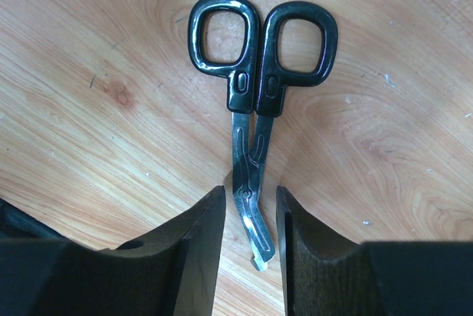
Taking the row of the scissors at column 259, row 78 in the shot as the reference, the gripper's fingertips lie below it.
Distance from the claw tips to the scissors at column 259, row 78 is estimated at 2.3 in.
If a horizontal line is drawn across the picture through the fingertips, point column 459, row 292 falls below it.
